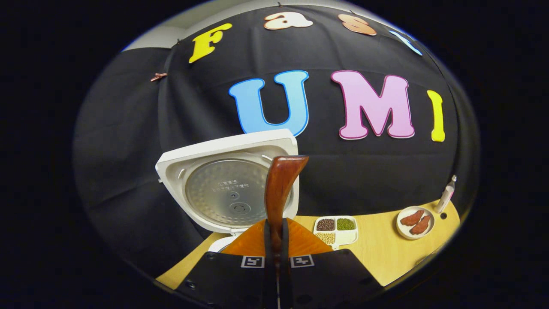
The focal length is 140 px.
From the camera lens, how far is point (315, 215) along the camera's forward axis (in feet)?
1.96

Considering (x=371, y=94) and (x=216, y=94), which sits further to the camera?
(x=216, y=94)

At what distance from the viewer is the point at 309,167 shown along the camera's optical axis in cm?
53.1

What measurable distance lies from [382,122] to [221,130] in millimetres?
644

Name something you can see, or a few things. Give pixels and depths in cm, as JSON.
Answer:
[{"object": "wooden spoon", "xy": [279, 193], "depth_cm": 10.3}]

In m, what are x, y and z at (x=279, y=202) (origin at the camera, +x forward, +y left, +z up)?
(0.106, -0.003, -0.041)

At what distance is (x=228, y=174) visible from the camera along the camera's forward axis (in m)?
0.19

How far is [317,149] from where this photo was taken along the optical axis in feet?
1.65

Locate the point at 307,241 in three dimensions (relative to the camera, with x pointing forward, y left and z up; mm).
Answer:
(87, -26, -74)

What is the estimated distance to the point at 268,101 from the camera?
480mm

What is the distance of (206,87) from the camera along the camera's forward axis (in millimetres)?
452

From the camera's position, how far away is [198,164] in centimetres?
17.1

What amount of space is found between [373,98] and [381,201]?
51.4cm

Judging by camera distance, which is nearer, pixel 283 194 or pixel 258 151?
pixel 283 194

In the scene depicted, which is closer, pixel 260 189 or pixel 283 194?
pixel 283 194

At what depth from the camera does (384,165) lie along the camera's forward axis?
433 mm

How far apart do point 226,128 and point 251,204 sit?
395 mm

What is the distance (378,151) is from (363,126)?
0.434 feet
